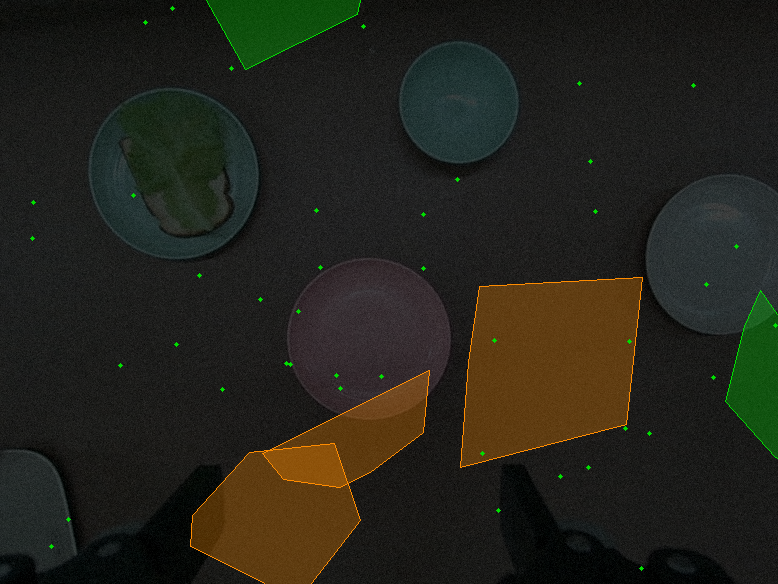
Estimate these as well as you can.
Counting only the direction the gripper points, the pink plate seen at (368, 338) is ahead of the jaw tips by 16.5 in.
